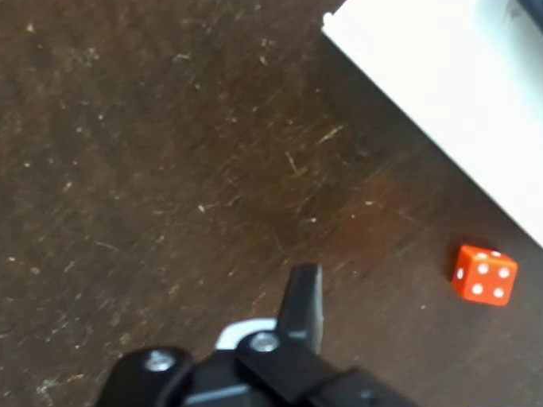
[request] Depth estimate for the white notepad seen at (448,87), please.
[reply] 7.1 in
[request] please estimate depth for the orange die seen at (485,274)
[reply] 7.1 in
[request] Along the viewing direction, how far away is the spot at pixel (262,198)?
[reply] 7.5 in
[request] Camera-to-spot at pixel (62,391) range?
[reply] 8.1 in
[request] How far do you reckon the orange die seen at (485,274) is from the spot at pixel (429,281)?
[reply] 0.8 in
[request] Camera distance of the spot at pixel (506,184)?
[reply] 7.3 in
